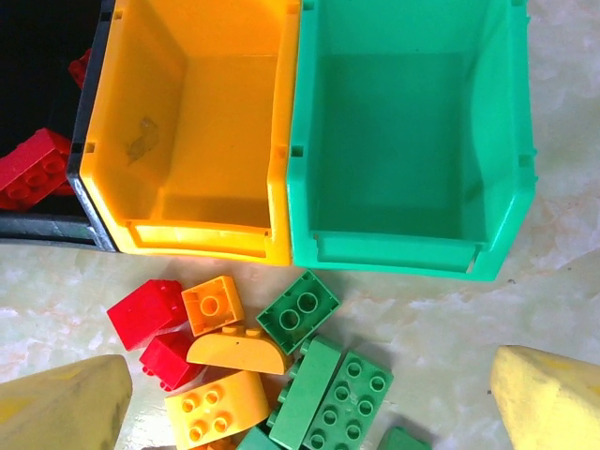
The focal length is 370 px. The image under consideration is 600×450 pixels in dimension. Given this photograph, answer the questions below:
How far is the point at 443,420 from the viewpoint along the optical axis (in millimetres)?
231

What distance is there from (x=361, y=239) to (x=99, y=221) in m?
0.167

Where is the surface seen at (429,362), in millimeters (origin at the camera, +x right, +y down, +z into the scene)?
(83, 90, 238)

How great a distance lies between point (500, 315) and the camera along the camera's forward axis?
0.778ft

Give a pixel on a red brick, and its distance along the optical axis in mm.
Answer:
[145,312], 241 mm

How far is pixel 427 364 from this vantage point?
0.782ft

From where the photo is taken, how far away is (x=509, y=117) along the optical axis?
0.183m

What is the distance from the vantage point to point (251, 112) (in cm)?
28.6

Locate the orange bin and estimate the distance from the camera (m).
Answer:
(187, 230), 0.231 m

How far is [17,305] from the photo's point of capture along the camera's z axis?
29.1 cm

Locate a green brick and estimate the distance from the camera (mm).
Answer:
[298, 312], 239 mm

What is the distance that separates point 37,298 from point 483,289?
336 millimetres

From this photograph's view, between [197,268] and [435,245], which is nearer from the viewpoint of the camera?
[435,245]

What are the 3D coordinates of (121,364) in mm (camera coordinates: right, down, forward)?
(-46, 35, 91)

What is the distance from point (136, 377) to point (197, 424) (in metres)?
0.079

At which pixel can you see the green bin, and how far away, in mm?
(403,251), 214 mm

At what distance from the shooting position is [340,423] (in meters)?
0.221

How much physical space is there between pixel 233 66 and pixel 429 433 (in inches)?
11.91

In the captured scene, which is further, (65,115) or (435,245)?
(65,115)

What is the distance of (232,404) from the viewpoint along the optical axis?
21.6cm

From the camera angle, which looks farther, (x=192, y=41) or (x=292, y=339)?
(x=192, y=41)

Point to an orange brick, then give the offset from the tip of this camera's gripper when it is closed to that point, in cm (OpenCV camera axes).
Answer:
(213,305), offset (-6.3, 1.8, 15.7)
